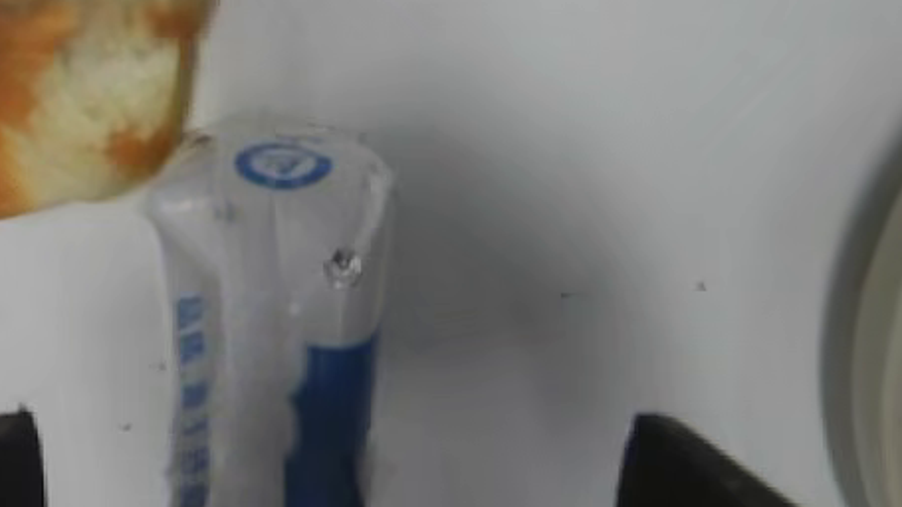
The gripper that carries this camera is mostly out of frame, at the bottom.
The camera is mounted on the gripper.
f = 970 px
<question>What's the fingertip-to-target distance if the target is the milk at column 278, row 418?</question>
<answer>Estimated at 0.016 m.</answer>
